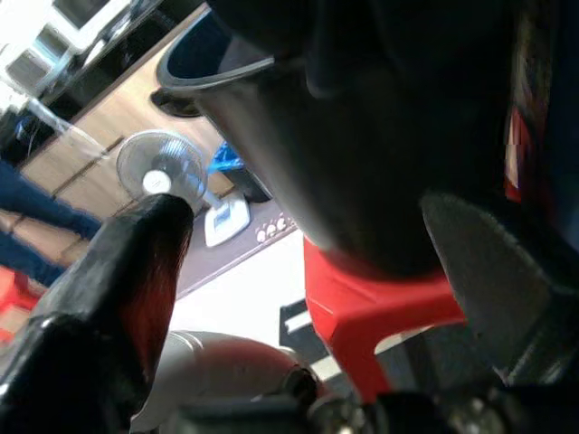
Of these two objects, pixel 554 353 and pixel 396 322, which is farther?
pixel 396 322

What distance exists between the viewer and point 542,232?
6.6cm

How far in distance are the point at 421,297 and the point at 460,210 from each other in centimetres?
35.2

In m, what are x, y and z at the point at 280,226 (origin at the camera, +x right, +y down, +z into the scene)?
(-0.042, 0.051, 1.423)

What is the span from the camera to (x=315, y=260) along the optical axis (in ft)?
1.625

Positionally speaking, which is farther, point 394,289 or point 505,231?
point 394,289

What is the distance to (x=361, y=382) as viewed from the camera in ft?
1.619

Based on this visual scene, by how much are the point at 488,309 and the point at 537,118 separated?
235 mm

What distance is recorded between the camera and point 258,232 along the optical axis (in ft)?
4.794

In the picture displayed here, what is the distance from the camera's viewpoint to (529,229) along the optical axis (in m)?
0.066

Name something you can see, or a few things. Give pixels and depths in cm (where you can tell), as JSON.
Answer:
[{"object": "red stool", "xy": [379, 298], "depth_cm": 41.9}, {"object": "black bucket", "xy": [362, 135]}]

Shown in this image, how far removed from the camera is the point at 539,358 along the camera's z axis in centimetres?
6.2

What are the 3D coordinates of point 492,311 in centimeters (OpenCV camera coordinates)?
(4.1, 2.0, 7.4)

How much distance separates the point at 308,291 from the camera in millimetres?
473

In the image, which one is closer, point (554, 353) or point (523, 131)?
point (554, 353)

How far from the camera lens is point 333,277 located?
46.0 centimetres
